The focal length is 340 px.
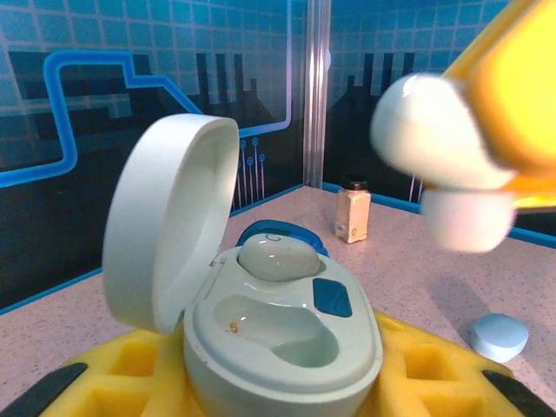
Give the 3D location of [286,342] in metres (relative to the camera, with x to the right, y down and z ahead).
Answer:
(0.002, 0.026, 0.065)

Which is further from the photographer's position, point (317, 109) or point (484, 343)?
point (317, 109)

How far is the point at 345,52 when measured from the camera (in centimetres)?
74.6

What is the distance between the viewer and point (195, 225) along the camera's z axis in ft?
0.275

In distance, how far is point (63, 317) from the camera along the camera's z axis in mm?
396

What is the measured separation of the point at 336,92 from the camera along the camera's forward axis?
0.788 metres

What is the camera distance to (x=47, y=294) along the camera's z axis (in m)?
0.457

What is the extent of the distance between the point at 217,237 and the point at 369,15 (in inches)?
29.41

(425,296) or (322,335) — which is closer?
(322,335)

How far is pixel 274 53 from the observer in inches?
27.57

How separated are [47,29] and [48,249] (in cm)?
28.0

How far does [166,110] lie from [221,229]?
50.7 centimetres

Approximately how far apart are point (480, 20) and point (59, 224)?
74.5 cm

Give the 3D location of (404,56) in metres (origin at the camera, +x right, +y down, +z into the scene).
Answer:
(0.253, -0.303, 0.670)

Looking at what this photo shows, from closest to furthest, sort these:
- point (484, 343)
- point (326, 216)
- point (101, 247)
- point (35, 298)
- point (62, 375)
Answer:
point (62, 375) → point (484, 343) → point (35, 298) → point (101, 247) → point (326, 216)

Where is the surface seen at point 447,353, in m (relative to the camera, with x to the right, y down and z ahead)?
(0.032, 0.027, 0.063)

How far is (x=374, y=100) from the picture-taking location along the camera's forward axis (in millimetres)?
738

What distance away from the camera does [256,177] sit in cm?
74.9

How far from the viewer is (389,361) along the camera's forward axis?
0.061 m

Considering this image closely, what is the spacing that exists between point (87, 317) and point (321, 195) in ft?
1.717

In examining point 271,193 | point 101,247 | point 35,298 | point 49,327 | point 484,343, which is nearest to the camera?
point 484,343

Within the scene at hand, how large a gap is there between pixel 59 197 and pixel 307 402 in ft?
1.660
